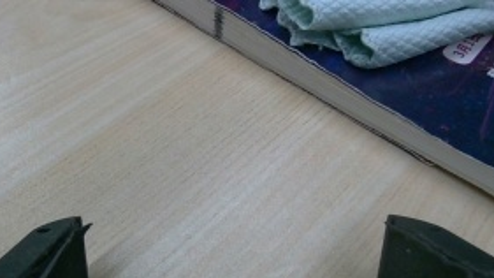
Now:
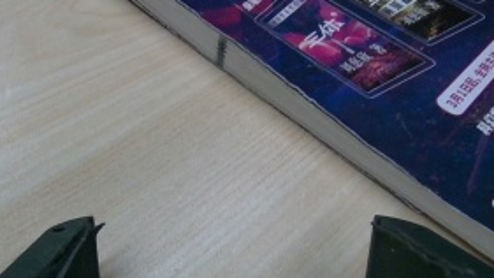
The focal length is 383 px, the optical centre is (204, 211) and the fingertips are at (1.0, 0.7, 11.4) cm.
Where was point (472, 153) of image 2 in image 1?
[483, 100]
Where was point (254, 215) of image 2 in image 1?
[260, 178]
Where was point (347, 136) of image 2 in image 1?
[351, 94]
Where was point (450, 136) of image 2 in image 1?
[459, 85]
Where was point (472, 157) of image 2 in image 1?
[483, 103]
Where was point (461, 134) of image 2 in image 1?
[471, 82]
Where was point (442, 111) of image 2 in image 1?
[448, 62]
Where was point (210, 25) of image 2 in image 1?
out of view
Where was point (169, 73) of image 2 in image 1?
[169, 49]
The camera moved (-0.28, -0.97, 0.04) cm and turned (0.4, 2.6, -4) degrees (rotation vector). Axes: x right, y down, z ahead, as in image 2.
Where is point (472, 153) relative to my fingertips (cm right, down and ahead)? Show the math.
In image 1: (483, 100)
Lens distortion: small
Without the rotation = (483, 100) rotated by (-0.4, -2.6, 4) degrees = (463, 125)
Parallax in y = 125 - 153 = -28 px
Pixels from centre = 125 - 211 = -86 px
Depth = (focal length * move down - pixels from centre * move ahead) / parallax = (383 * (-0.97) - (-86) * 0.04) / (-28) = (-371.51 - (-3.44)) / (-28) = -368.07 / (-28) = 13.1 cm
Right of the camera = (x - centre x) * depth / focal length = (472 - 204) * 13.1 / 383 = 9.2 cm
Down from the camera = (y - centre y) * depth / focal length = (153 - 211) * 13.1 / 383 = -2.0 cm
From the fingertips = (right, down, depth) - fingertips = (9.2, -2.0, 13.1) - (1.0, 0.7, 11.4) = (8.2, -2.7, 1.7) cm
Between the fingers? no
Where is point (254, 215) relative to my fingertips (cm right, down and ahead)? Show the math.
In image 1: (260, 178)
Lens distortion: small
Without the rotation = (260, 178) rotated by (-0.4, -2.6, 4) degrees = (244, 184)
Parallax in y = 184 - 215 = -31 px
Pixels from centre = 184 - 211 = -27 px
Depth = (focal length * move down - pixels from centre * move ahead) / parallax = (383 * (-0.97) - (-27) * 0.04) / (-31) = (-371.51 - (-1.08)) / (-31) = -370.43 / (-31) = 11.9 cm
Right of the camera = (x - centre x) * depth / focal length = (254 - 204) * 11.9 / 383 = 1.6 cm
Down from the camera = (y - centre y) * depth / focal length = (215 - 211) * 11.9 / 383 = 0.1 cm
From the fingertips = (right, down, depth) - fingertips = (1.6, 0.1, 11.9) - (1.0, 0.7, 11.4) = (0.6, -0.6, 0.5) cm
Between the fingers? maybe
